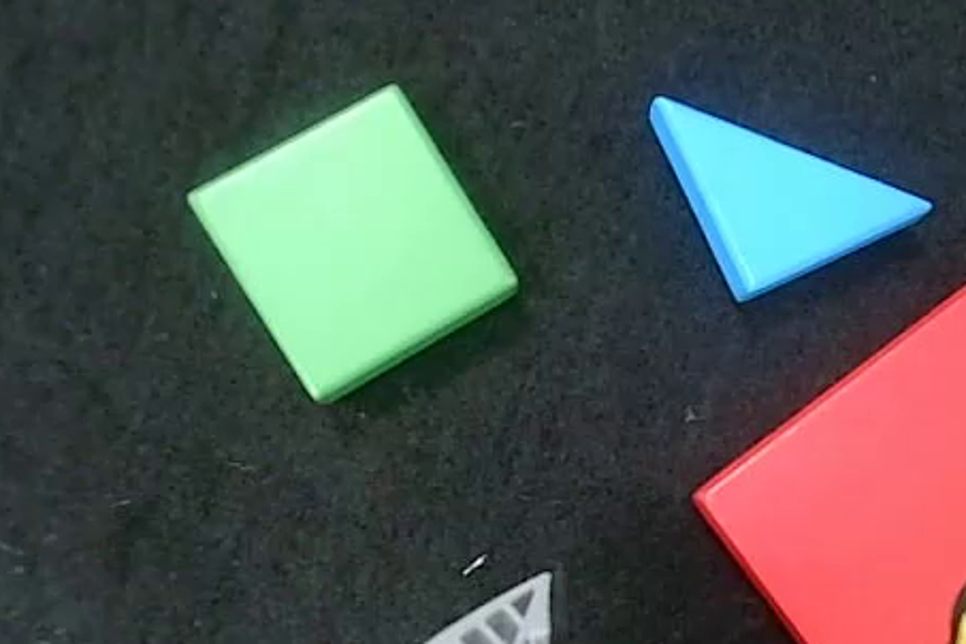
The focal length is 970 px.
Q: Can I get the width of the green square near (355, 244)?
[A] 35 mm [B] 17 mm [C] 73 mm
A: [A]
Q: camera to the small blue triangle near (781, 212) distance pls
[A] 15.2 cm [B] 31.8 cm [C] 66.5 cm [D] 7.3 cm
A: [A]
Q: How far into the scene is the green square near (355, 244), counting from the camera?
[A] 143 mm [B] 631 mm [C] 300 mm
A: [A]
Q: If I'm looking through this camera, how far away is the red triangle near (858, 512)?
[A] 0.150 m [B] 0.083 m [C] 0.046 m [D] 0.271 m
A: [A]
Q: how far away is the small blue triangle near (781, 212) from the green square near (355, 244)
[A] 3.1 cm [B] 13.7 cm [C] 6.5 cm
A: [C]
